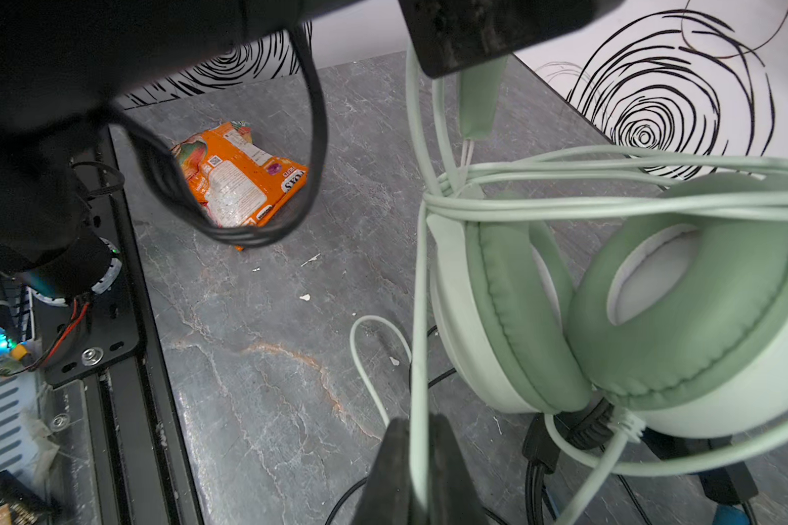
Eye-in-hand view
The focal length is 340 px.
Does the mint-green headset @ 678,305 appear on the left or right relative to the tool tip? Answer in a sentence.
Relative to the end effector, the mint-green headset @ 678,305 falls on the right.
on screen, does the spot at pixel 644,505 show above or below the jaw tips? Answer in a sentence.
In the photo, the spot at pixel 644,505 is below the jaw tips.
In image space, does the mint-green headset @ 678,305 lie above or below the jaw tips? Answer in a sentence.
The mint-green headset @ 678,305 appears above the jaw tips in the image.
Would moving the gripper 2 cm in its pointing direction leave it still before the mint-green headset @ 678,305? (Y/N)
Y
